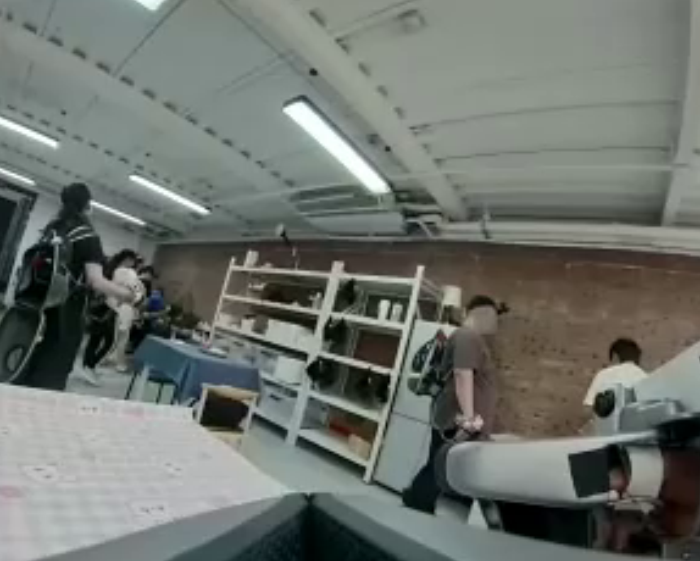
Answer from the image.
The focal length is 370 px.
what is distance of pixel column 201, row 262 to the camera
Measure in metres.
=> 5.79 metres
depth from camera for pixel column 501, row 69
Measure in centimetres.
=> 201 centimetres
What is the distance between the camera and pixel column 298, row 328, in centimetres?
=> 396 centimetres
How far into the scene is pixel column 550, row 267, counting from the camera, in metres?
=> 3.25 metres
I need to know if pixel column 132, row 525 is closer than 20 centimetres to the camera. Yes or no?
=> no
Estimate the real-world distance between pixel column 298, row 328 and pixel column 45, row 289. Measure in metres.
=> 2.67 metres
